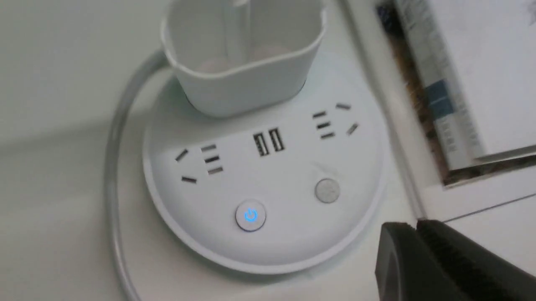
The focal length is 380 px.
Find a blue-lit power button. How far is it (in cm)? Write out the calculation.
Location: (251, 215)
Opposite edges: (245, 201), (256, 230)
Span in the image = √((256 - 245)² + (230 - 201)²) = 31 px
Physical span ≈ 1.6 cm
Depth = focal length · physical span / span in the image = 380 · 1.6 / 31 = 19.6 cm
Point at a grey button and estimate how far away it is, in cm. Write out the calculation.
Location: (326, 190)
Opposite edges: (315, 190), (340, 190)
Span in the image = 340 - 315 = 25 px
Physical span ≈ 1.4 cm
Depth = focal length · physical span / span in the image = 380 · 1.4 / 25 = 21.3 cm
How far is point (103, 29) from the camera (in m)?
0.261
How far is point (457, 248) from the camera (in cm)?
9.9
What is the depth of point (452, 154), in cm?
23.5
